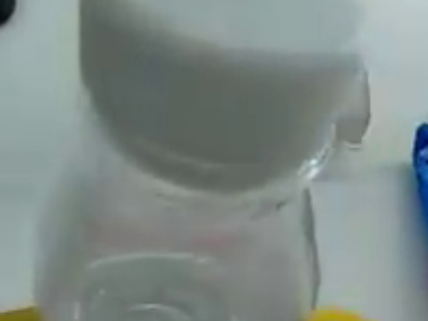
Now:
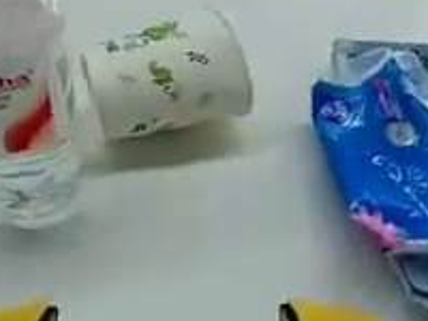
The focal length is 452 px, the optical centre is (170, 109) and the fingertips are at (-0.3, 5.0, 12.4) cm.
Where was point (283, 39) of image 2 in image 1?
[388, 76]
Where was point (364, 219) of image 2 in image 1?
out of view
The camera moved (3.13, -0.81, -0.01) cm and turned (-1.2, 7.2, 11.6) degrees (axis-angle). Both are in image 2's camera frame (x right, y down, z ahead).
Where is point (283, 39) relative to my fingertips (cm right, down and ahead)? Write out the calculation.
Same point in image 1: (388, 76)
Lens distortion: too large to triangulate
Estimated depth ≈ 34.8 cm
Right of the camera ≈ 9.0 cm
Down from the camera ≈ -5.6 cm
From the fingertips = (right, down, depth) − fingertips = (9.0, -5.6, 34.8) − (-0.3, 5.0, 12.4) = (9.3, -10.6, 22.4) cm
Between the fingers? no
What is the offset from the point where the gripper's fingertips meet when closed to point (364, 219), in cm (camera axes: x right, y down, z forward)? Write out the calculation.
Same point in image 1: out of view, so can't triangulate
Estimated depth ≈ 20.2 cm
Right of the camera ≈ 9.5 cm
Down from the camera ≈ 5.4 cm
From the fingertips = (right, down, depth) − fingertips = (9.5, 5.4, 20.2) − (-0.3, 5.0, 12.4) = (9.8, 0.4, 7.8) cm
Between the fingers? no
